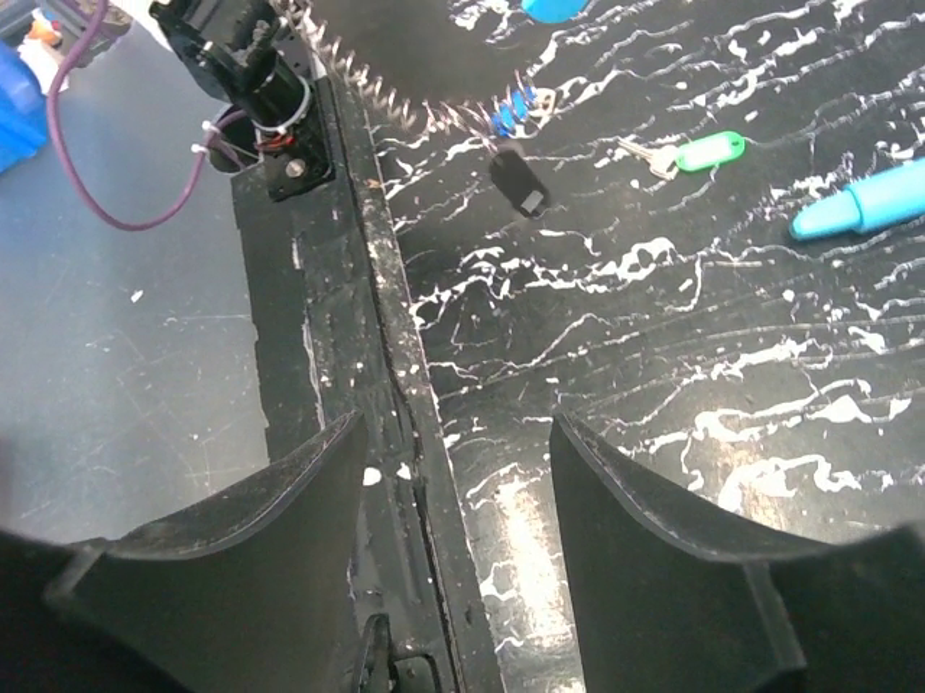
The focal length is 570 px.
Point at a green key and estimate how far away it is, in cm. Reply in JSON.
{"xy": [720, 147], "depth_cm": 41.1}
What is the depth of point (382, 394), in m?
0.454
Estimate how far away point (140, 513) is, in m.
0.496
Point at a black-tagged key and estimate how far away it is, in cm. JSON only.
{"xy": [515, 179], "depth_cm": 46.5}
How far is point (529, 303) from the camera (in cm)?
43.1
